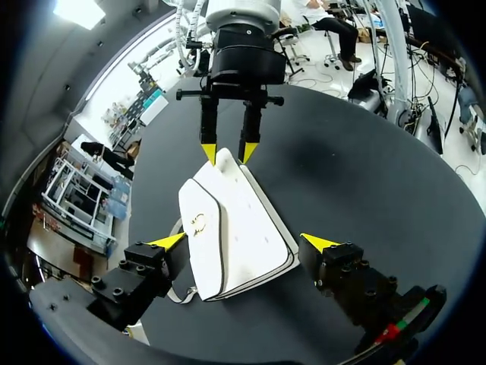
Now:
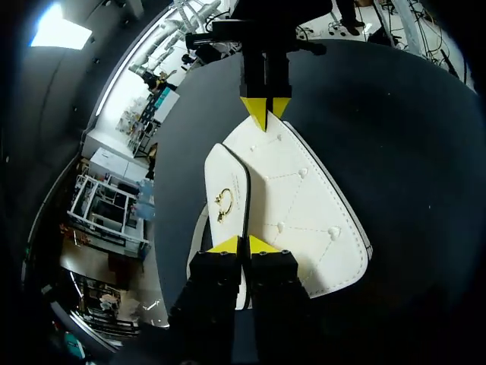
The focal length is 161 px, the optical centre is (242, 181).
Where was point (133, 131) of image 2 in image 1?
[117, 124]
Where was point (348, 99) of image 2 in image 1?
[299, 155]
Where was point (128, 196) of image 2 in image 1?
[101, 190]
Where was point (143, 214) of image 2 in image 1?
[113, 211]
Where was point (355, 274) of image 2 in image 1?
[262, 279]
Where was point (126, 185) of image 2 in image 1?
[101, 178]
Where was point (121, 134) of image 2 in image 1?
[105, 124]
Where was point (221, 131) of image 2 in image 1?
[198, 156]
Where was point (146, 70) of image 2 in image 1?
[143, 69]
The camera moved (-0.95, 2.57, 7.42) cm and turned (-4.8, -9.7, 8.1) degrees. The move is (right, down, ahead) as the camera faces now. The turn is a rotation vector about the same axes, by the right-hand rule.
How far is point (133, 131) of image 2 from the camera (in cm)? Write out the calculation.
Same point in image 1: (117, 124)
Lens distortion: too large to triangulate
Estimated depth ≈ 465.8 cm
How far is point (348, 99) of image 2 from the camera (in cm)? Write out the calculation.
Same point in image 1: (299, 155)
Lens distortion: too large to triangulate
Estimated depth ≈ 15.7 cm
